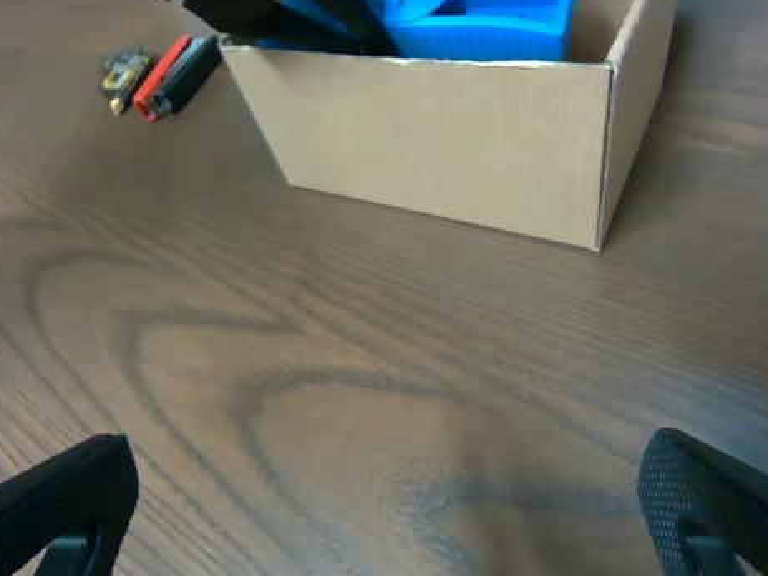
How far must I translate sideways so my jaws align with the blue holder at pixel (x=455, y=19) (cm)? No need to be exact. 3 cm to the right
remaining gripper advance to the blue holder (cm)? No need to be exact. roughly 17 cm
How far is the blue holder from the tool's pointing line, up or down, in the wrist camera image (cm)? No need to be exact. 8 cm up
